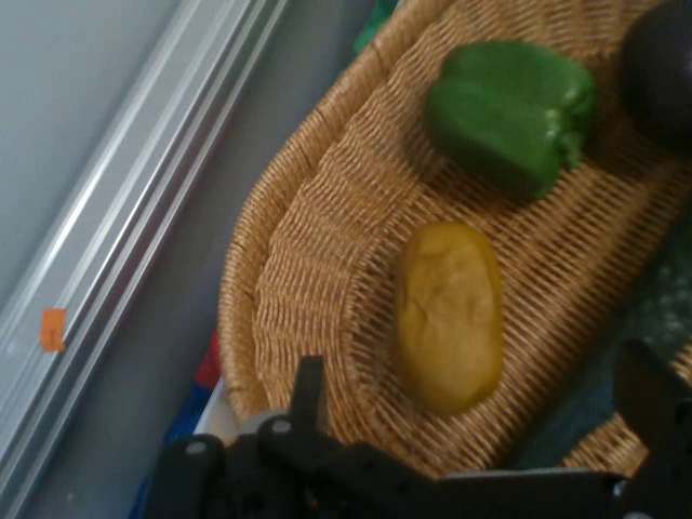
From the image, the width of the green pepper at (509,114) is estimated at eight centimetres.
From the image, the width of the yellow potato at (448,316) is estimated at five centimetres.
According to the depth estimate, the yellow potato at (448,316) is thirty-two centimetres from the camera.
